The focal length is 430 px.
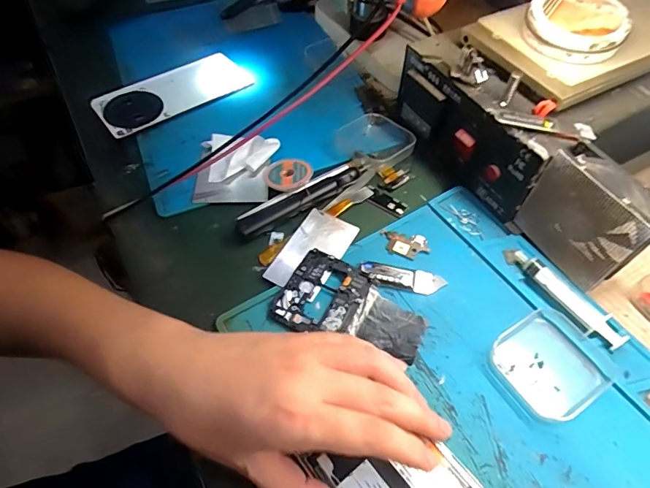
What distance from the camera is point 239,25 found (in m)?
0.576

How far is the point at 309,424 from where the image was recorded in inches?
8.38

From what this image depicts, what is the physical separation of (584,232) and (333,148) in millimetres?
227

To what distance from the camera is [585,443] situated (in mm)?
268

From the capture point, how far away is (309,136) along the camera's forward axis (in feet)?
1.401

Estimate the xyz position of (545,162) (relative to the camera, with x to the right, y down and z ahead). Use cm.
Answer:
(15.7, -5.8, 30.4)

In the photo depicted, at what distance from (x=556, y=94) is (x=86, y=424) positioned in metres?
1.261

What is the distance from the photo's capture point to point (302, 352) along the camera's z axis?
247mm

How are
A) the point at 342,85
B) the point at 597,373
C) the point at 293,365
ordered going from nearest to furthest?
the point at 293,365
the point at 597,373
the point at 342,85

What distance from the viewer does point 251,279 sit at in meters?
0.342

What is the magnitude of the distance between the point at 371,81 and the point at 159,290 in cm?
32.4

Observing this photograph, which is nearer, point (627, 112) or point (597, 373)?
point (597, 373)

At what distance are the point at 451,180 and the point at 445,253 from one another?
0.078 meters

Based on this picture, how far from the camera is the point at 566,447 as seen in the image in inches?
10.53

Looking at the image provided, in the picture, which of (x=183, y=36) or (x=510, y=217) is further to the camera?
(x=183, y=36)

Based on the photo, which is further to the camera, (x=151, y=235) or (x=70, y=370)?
(x=70, y=370)

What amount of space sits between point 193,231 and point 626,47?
0.383m

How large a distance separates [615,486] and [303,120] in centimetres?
38.2

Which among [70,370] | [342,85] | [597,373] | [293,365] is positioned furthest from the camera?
[70,370]

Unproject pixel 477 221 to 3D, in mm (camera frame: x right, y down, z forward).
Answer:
(132, -19, 369)

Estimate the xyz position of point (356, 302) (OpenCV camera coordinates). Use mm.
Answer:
(24, 43, 319)

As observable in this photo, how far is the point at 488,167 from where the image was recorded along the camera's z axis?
0.343 meters

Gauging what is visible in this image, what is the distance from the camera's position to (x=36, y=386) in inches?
42.42
